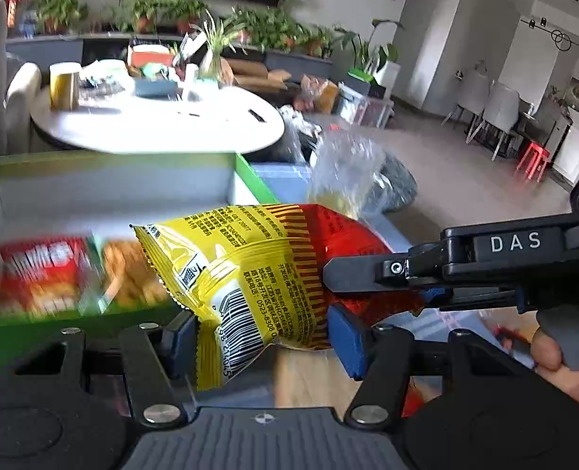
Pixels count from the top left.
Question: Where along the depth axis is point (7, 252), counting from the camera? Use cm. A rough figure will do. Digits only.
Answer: 23

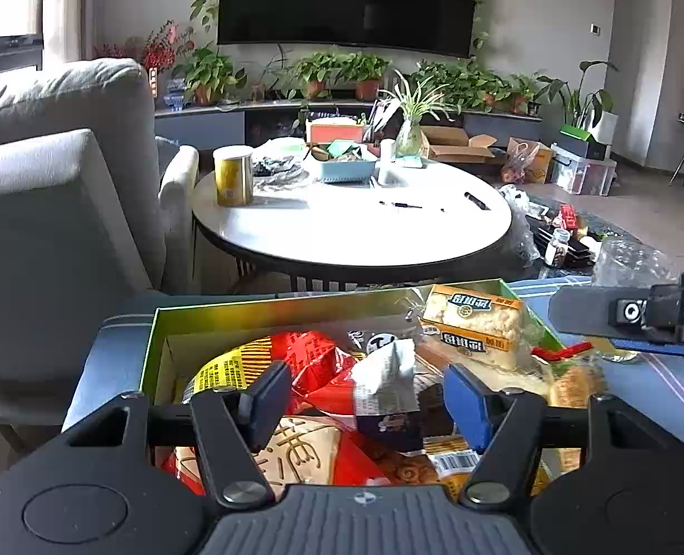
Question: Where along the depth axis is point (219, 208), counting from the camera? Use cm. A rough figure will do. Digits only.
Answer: 84

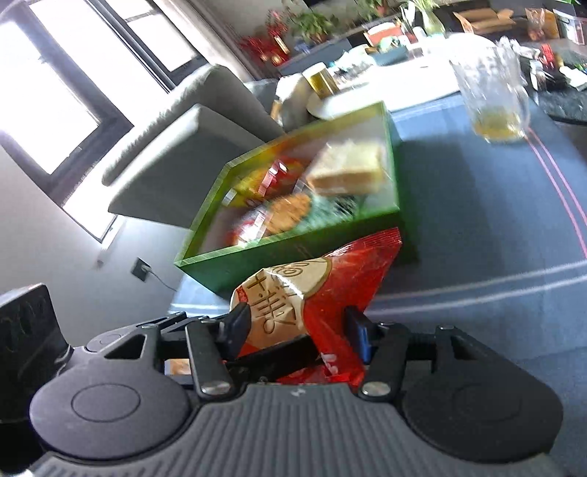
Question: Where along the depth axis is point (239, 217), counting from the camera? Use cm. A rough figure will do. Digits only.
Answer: 39

